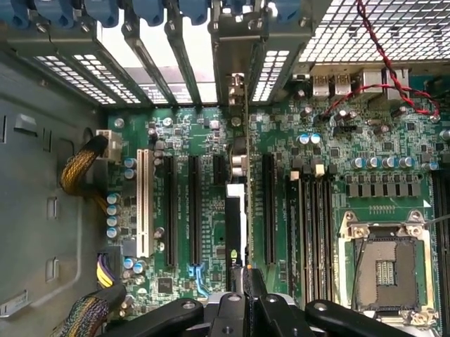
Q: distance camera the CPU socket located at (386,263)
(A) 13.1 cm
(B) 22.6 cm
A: (B)
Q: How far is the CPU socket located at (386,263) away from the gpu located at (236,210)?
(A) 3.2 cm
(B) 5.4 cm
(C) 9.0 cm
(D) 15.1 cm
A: (D)
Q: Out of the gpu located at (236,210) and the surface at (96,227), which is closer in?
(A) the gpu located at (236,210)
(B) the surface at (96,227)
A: (A)
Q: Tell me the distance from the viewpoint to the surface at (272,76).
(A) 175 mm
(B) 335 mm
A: (A)
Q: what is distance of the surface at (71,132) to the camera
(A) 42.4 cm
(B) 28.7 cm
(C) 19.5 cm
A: (C)
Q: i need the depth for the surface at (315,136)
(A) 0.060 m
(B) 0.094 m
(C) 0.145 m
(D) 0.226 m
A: (D)
